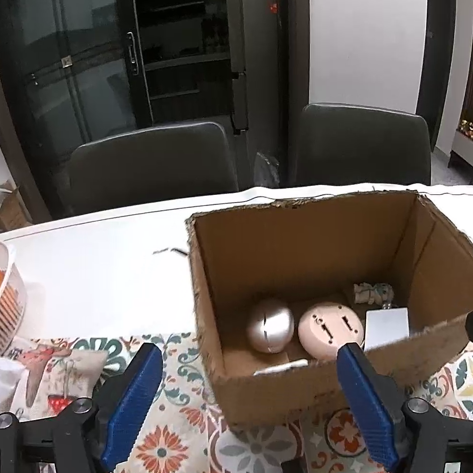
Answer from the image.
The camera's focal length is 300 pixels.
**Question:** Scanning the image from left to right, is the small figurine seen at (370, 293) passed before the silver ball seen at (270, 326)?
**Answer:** no

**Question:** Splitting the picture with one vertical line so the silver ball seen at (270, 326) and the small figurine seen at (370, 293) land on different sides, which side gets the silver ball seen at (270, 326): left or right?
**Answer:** left

